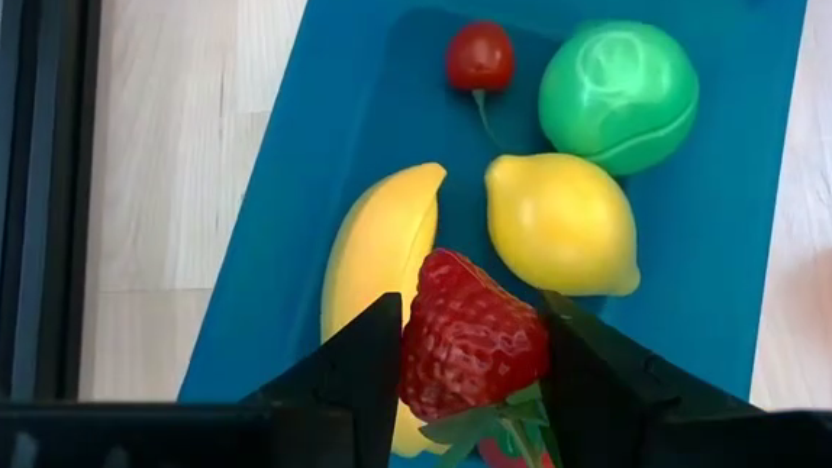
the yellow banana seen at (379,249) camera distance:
0.14 m.
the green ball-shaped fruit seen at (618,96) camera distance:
0.14 m.
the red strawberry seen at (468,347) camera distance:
0.09 m.
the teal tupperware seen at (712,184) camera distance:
0.18 m.
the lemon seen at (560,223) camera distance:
0.14 m.
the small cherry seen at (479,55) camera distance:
0.17 m.
